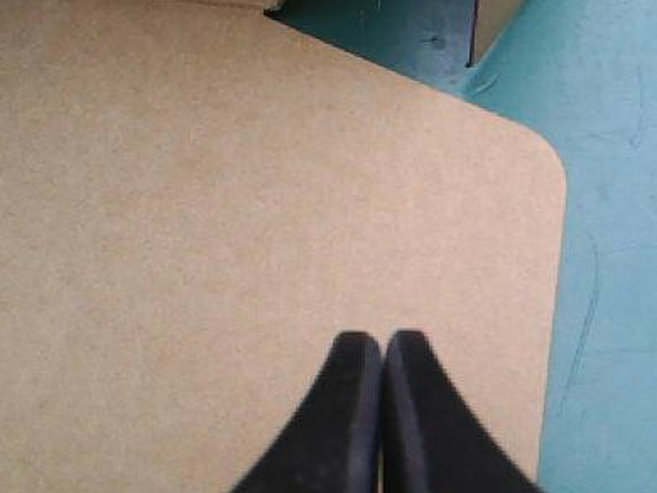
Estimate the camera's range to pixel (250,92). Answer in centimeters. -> 25.2 centimeters
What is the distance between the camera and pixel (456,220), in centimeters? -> 23.7 centimeters
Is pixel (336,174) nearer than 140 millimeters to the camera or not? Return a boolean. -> False
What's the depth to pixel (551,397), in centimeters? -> 22.4 centimeters
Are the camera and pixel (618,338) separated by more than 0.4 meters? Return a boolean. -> False
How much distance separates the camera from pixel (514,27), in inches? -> 10.0 inches
